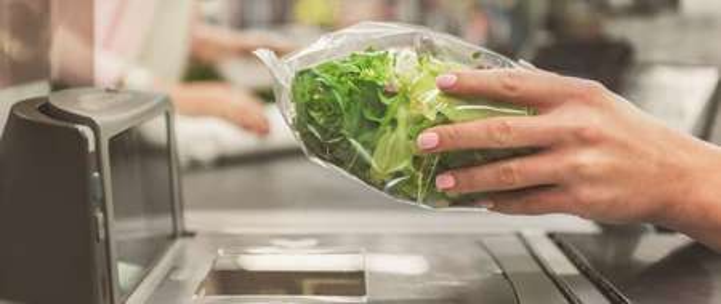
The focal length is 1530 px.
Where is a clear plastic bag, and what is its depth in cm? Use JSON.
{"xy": [383, 106], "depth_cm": 95.6}
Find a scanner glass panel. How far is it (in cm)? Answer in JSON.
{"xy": [141, 199], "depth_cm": 109.2}
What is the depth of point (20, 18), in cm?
107.7
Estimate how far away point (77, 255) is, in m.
0.95
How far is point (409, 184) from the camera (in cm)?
97.9
